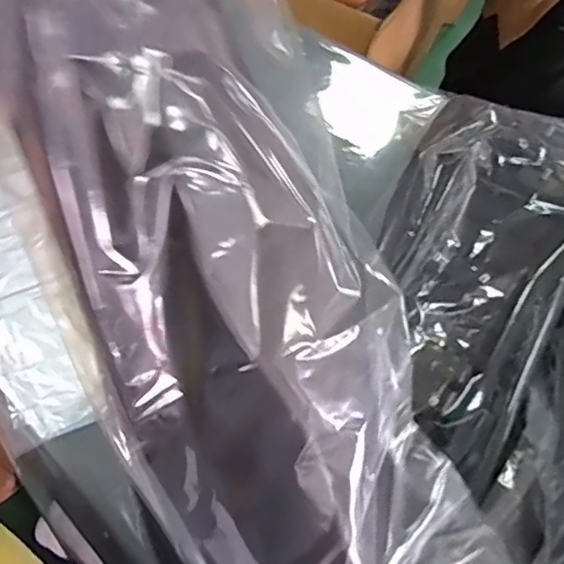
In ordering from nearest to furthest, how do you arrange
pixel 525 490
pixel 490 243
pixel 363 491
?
pixel 363 491 < pixel 525 490 < pixel 490 243

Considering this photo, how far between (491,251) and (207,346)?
435 mm

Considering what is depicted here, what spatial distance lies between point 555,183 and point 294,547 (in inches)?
20.73

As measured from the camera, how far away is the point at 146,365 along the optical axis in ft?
1.005

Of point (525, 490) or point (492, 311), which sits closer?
point (525, 490)

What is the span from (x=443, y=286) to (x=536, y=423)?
0.473ft

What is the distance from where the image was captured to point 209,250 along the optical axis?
0.294 m

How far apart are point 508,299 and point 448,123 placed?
24.3 cm

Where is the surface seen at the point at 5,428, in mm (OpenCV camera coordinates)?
(-305, 160, 561)

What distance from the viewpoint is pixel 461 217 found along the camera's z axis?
0.652m

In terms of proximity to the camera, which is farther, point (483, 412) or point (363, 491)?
point (483, 412)

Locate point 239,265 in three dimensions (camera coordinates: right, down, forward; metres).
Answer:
(-0.027, -0.011, 0.302)

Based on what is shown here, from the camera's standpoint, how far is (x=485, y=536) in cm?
38.5

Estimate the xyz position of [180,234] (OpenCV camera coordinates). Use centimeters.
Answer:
(-5.7, -2.7, 28.7)

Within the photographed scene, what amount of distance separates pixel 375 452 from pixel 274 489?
0.205 feet

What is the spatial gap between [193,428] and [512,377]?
369mm

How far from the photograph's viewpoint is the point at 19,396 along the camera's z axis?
1.892 feet

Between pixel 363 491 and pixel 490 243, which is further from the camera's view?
pixel 490 243

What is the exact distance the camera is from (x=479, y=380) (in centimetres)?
61.3

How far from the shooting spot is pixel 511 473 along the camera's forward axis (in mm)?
530

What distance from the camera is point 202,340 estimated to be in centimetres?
31.7

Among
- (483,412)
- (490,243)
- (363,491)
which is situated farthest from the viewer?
(490,243)

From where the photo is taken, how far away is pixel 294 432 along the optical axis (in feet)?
1.078
